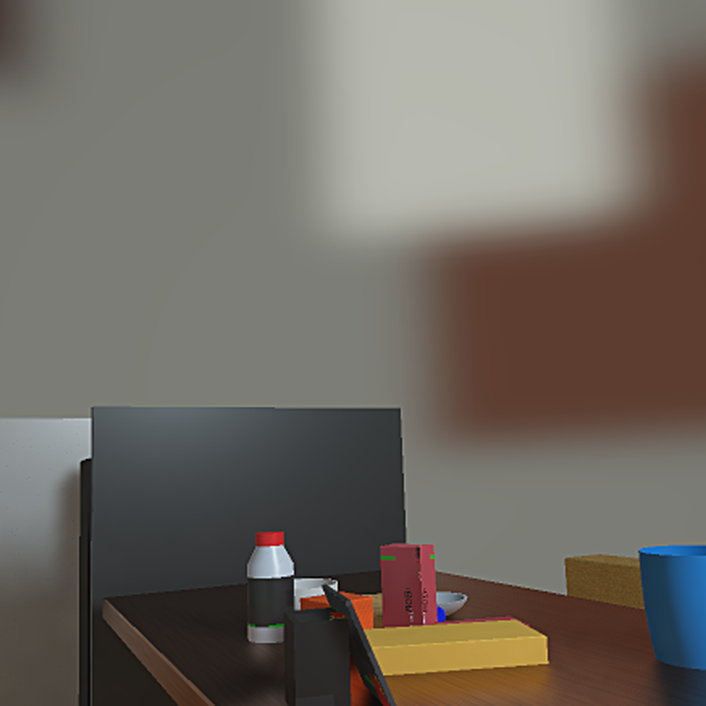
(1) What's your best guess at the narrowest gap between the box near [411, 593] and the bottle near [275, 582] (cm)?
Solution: 9cm.
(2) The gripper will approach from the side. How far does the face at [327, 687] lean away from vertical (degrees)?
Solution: 0°.
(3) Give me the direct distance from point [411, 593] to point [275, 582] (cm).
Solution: 14cm.
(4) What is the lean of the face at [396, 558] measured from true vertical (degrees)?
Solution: 0°.
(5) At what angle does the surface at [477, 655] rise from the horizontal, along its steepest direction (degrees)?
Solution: 90°.
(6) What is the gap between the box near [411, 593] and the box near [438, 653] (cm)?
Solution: 7cm.
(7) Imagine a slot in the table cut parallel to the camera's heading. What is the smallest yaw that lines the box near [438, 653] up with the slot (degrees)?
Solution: 83°.
